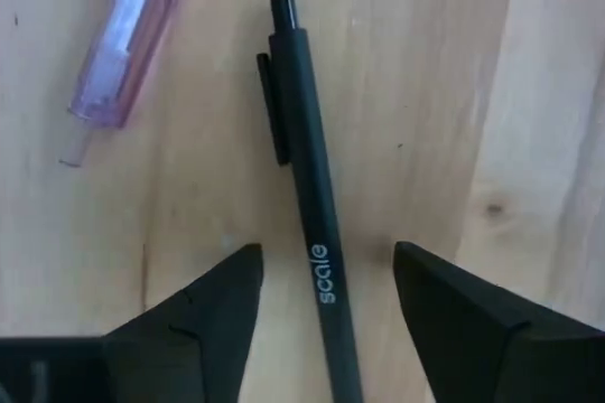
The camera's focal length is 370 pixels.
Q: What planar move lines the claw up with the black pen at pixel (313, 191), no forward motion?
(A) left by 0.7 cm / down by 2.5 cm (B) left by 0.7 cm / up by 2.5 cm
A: B
